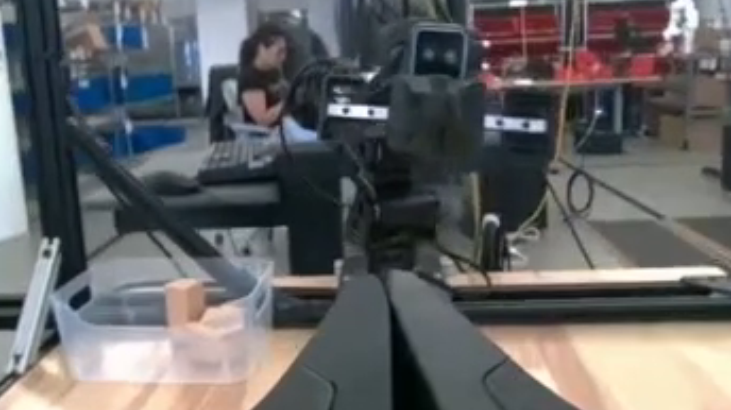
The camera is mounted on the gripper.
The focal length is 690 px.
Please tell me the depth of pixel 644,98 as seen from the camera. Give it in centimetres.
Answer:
488.0
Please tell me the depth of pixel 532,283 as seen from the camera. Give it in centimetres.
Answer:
85.4
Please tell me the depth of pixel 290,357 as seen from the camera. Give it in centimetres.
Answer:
68.8
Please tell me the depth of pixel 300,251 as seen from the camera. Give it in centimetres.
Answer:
128.5
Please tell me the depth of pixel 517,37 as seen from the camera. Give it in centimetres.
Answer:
447.1
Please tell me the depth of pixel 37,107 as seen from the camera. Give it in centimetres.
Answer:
70.3
